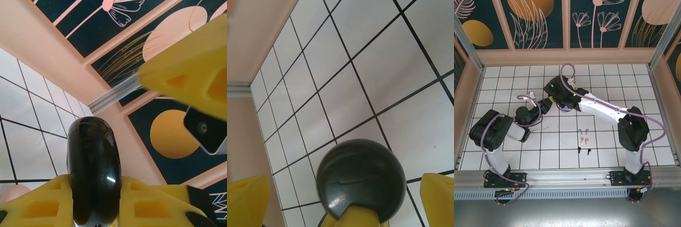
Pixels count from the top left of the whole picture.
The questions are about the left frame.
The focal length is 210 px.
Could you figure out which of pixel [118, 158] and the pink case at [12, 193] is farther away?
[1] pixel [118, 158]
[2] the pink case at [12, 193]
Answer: 2
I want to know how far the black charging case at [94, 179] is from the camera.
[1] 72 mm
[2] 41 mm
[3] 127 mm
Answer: 1
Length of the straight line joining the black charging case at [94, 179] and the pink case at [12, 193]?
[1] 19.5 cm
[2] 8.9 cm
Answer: 1
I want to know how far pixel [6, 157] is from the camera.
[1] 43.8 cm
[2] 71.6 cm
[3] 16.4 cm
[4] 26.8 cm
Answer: 4
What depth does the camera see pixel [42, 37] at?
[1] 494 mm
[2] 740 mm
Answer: 1
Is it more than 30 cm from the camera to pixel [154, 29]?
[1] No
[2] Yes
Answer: 2
